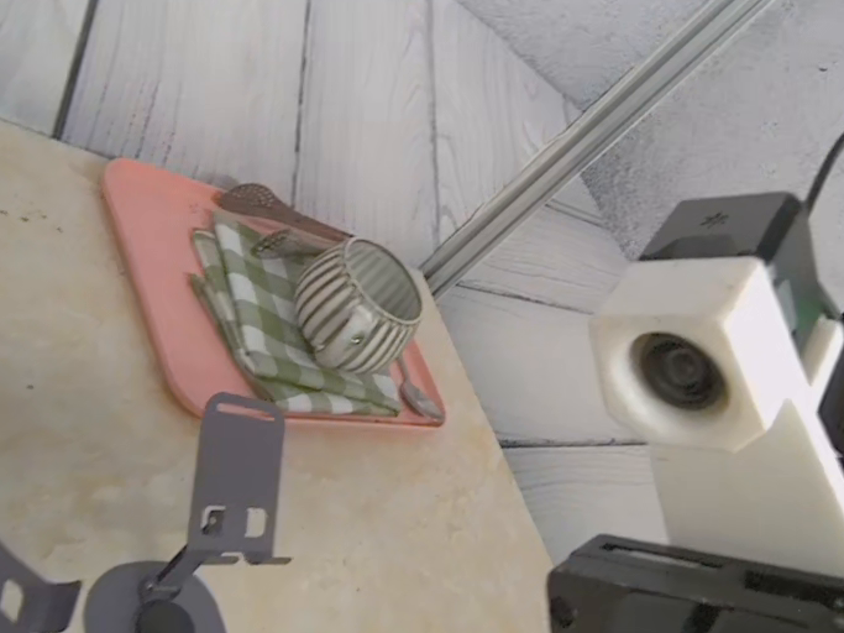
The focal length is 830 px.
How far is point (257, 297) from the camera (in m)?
0.657
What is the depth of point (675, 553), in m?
0.202
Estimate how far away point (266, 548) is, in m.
0.452
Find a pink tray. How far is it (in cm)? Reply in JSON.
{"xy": [156, 203], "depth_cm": 63.6}
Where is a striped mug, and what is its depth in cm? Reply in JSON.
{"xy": [354, 301], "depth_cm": 63.9}
